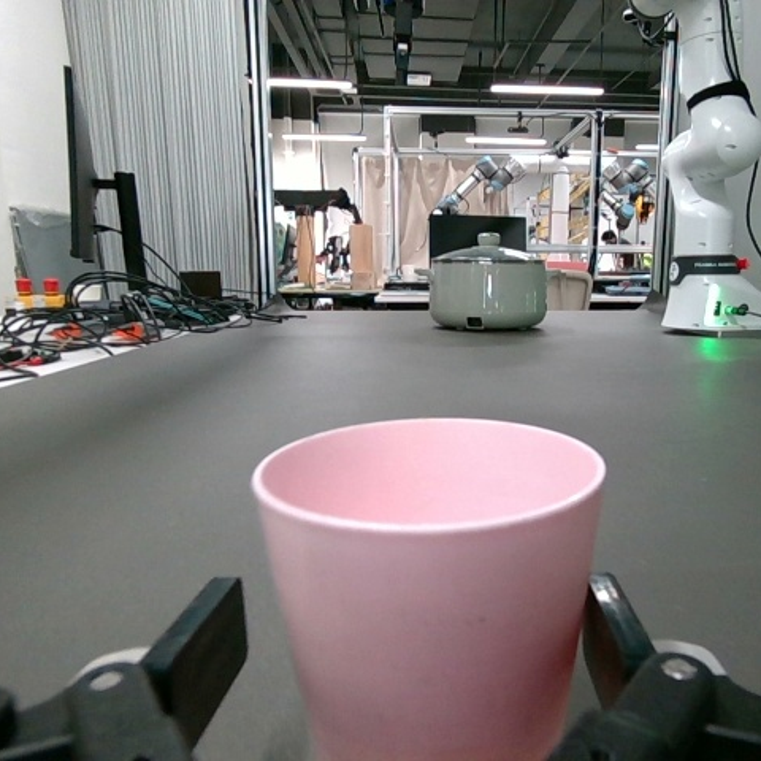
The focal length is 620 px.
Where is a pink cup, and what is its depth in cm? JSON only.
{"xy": [428, 543], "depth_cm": 10.3}
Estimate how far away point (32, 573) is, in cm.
25.1
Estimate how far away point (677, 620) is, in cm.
21.8
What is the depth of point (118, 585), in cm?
24.1
